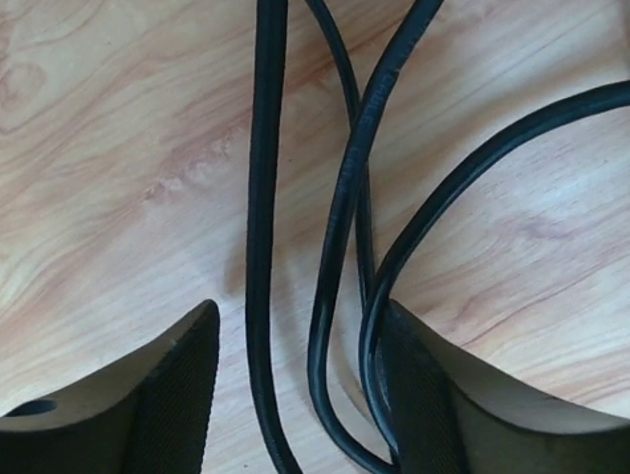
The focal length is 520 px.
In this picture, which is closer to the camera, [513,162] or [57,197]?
[513,162]

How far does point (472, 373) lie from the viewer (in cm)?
9.1

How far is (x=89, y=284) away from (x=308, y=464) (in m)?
0.096

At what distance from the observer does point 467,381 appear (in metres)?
0.087

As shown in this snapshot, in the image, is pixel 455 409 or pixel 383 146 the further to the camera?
pixel 383 146

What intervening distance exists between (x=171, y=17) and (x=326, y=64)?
0.040m

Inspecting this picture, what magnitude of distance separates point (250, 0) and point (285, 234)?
0.061m

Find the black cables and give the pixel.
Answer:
(267, 167)

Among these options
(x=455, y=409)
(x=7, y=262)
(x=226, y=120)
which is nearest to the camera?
(x=455, y=409)

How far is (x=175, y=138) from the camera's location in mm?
139

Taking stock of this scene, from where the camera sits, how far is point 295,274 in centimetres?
15.0

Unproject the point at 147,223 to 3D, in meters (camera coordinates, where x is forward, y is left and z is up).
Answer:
(0.150, 0.049, 0.004)

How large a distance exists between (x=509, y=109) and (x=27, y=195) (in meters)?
0.138

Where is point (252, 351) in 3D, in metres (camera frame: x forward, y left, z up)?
(0.150, 0.018, -0.033)

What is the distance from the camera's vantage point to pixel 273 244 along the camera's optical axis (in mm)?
148

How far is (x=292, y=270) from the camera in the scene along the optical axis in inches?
5.90

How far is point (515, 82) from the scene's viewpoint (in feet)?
0.403

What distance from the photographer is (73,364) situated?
17.5cm
